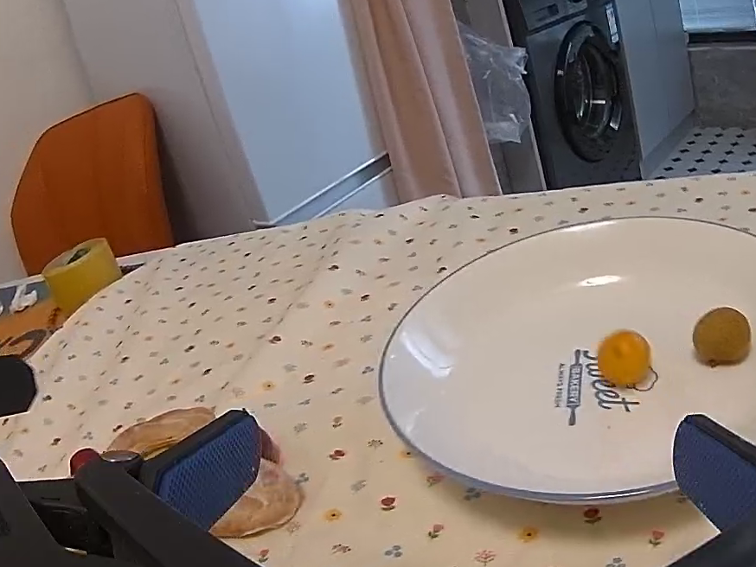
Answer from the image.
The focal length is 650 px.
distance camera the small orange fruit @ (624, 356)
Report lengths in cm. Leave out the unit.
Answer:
28.8
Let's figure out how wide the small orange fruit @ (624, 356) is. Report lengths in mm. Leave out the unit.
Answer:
26
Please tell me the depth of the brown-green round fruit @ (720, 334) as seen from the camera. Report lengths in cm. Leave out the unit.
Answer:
27.8
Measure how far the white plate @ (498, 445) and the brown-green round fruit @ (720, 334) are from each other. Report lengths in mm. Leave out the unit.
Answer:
113
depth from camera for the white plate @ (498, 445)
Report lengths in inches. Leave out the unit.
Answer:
10.9
